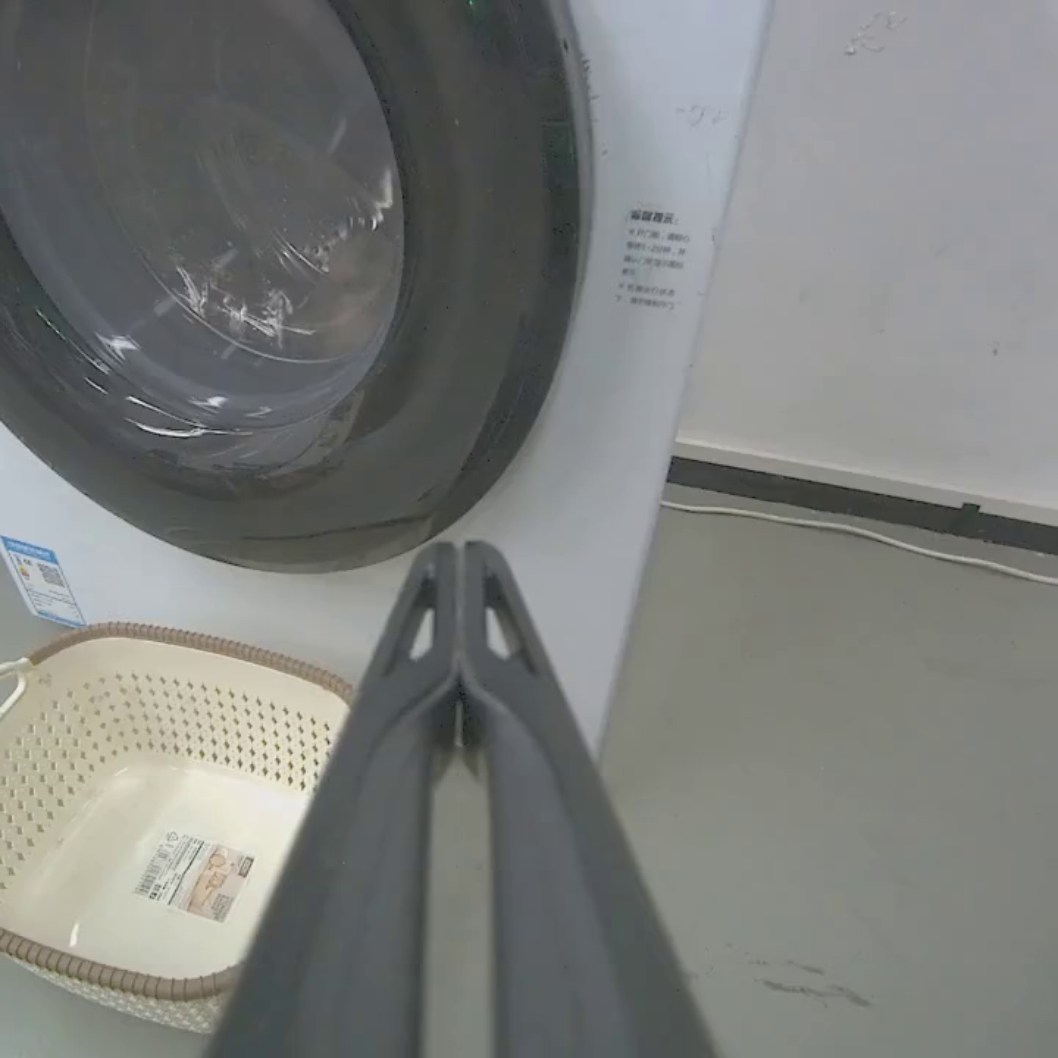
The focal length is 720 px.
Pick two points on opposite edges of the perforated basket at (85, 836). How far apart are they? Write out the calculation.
Real size ≈ 25.2 cm
Opposite edges: (30, 969), (171, 631)
Apparent size = sqrt((171 - 30)^2 + (969 - 631)^2) = 366 px
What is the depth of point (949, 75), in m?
0.672
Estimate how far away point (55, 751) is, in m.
0.595
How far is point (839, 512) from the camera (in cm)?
95.8
